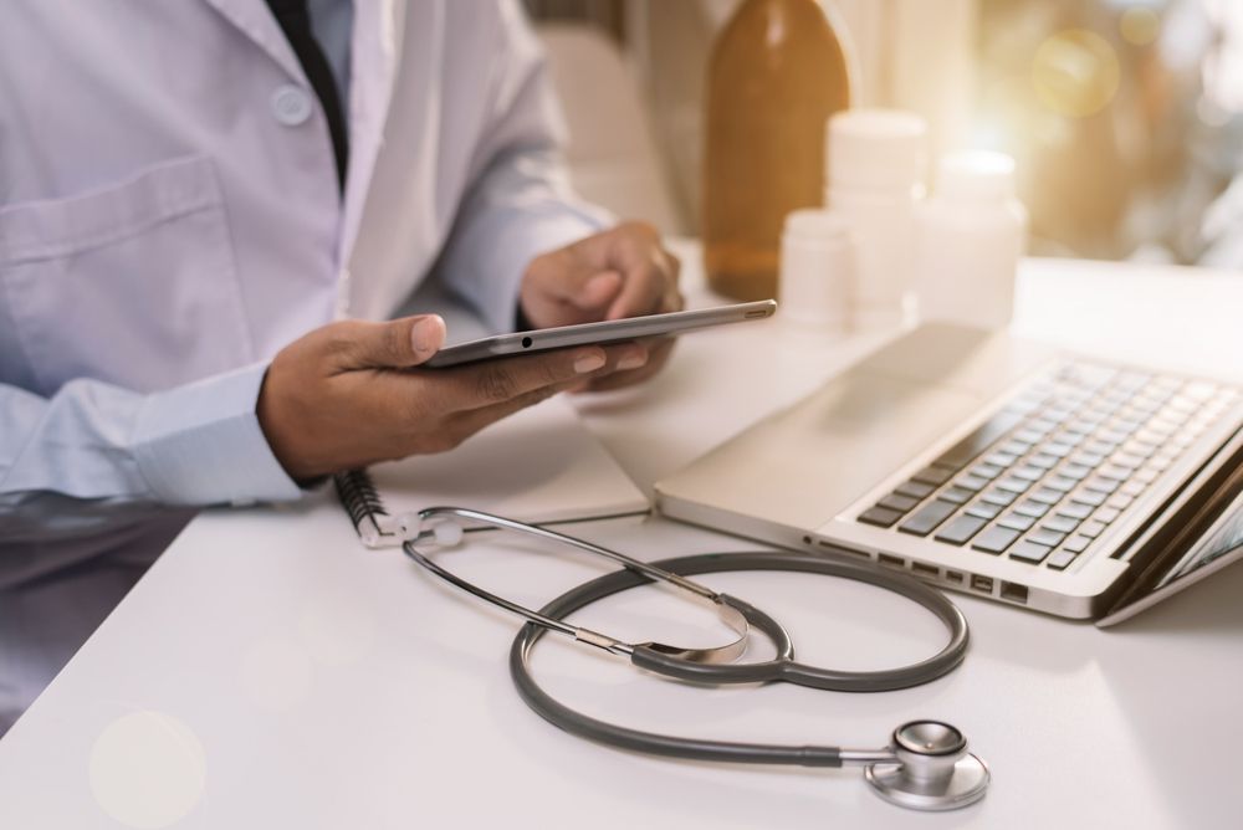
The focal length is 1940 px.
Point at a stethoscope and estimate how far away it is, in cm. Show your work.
Pixel: (890, 770)
Edges: (403, 547), (985, 766)
Size in pixels = sqrt((985 - 403)^2 + (766 - 547)^2) = 622 px
True size: about 26.6 cm
Distance from the camera = focal length * true size / size in pixels = 1940 * 26.6 / 622 = 83.0 cm
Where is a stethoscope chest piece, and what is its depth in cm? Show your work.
Pixel: (929, 769)
Edges: (865, 767), (988, 773)
Size in pixels = sqrt((988 - 865)^2 + (773 - 767)^2) = 123 px
True size: about 4.9 cm
Distance from the camera = focal length * true size / size in pixels = 1940 * 4.9 / 123 = 77.3 cm
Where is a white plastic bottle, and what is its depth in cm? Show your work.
Pixel: (879, 199)
Edges: (874, 109), (884, 321)
Size in pixels = sqrt((884 - 874)^2 + (321 - 109)^2) = 212 px
True size: about 14.7 cm
Distance from the camera = focal length * true size / size in pixels = 1940 * 14.7 / 212 = 134.5 cm
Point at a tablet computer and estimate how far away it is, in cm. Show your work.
Pixel: (599, 332)
Edges: (420, 367), (776, 307)
Size in pixels = sqrt((776 - 420)^2 + (367 - 307)^2) = 361 px
True size: about 16.8 cm
Distance from the camera = focal length * true size / size in pixels = 1940 * 16.8 / 361 = 90.3 cm
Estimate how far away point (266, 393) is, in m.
1.01
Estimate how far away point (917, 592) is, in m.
0.90
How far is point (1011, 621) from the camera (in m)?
0.89
